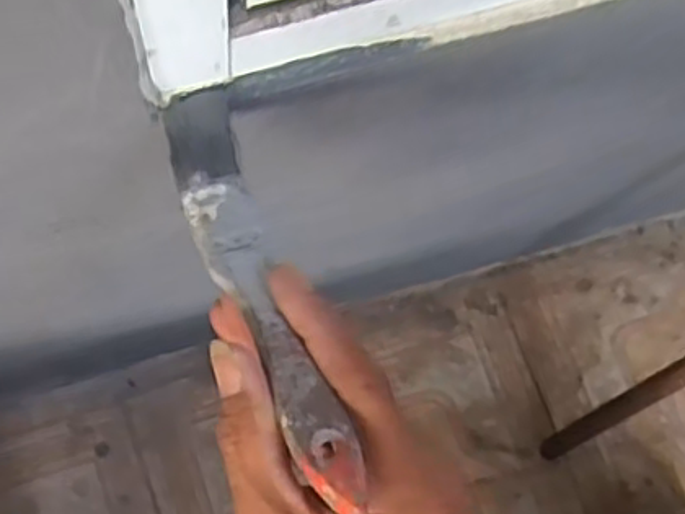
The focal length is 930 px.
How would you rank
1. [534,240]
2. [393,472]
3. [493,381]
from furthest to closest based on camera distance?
[493,381]
[534,240]
[393,472]

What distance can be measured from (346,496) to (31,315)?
33.5 cm

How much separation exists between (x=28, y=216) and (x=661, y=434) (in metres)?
0.76

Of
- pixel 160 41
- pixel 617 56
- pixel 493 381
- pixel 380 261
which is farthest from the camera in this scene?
pixel 493 381

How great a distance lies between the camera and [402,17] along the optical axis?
1.174 ft

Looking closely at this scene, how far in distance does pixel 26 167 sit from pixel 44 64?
0.257 feet

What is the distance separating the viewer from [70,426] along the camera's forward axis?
0.90 meters

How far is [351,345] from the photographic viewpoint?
0.30 meters

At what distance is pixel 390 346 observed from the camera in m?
0.96

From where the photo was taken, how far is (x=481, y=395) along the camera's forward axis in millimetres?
955

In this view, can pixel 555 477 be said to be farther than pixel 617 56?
Yes

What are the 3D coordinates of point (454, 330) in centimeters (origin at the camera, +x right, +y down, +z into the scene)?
(11.5, 7.6, 97.0)

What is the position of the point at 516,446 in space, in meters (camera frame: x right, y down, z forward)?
(0.175, 0.191, 0.947)

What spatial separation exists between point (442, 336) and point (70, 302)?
1.625 ft

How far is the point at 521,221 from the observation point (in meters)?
0.79

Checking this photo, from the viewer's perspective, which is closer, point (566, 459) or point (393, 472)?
point (393, 472)

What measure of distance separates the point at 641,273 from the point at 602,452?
0.20 m

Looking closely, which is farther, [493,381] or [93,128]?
[493,381]

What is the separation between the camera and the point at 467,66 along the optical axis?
405 mm

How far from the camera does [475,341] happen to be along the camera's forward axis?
0.97 metres

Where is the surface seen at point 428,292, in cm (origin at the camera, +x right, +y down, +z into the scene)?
(8.9, 3.8, 98.8)

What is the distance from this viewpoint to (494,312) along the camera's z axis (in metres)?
0.98

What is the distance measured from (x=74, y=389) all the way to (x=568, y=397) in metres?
0.50
